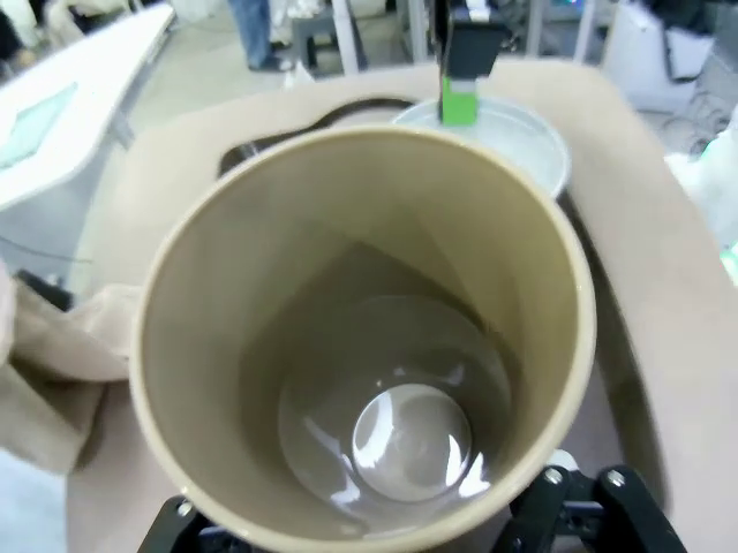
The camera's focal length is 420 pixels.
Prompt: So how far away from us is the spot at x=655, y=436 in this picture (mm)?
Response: Approximately 207 millimeters.

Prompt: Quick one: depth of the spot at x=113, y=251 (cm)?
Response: Somewhere near 35.6 centimeters.

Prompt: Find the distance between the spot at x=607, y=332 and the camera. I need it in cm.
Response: Its depth is about 25.6 centimeters.

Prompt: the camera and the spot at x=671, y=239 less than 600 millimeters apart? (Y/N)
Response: Y

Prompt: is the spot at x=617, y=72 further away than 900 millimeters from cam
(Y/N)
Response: Y

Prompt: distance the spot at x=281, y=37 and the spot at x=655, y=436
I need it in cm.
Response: Close to 252.7 centimeters.

